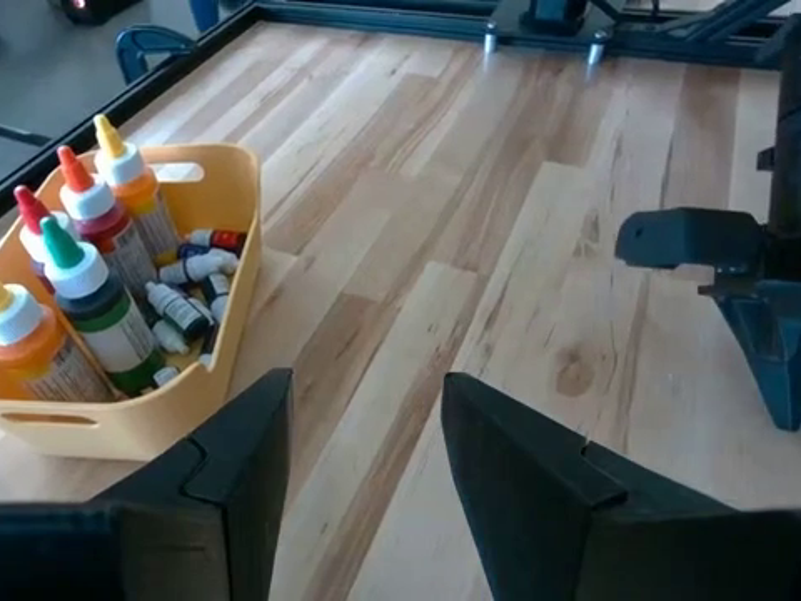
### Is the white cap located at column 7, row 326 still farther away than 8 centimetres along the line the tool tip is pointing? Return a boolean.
true

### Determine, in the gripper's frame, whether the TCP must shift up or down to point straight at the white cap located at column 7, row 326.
down

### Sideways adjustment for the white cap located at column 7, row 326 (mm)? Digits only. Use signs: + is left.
+160

